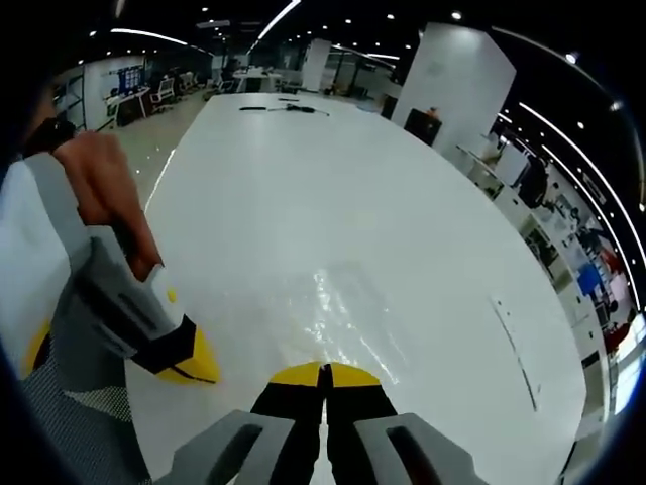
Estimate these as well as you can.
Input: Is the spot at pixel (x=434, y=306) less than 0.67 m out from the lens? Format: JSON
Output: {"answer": true}
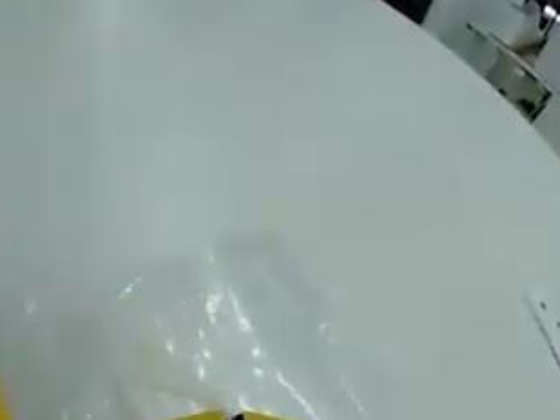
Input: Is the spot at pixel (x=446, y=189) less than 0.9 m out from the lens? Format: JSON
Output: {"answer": true}
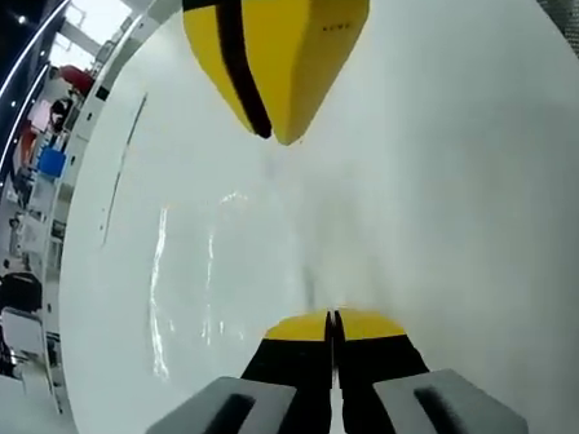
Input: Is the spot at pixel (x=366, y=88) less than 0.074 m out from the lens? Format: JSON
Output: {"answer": false}
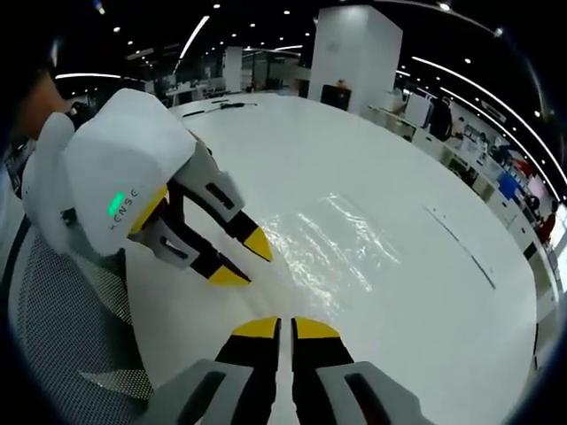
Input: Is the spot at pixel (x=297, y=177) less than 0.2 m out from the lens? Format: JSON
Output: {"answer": false}
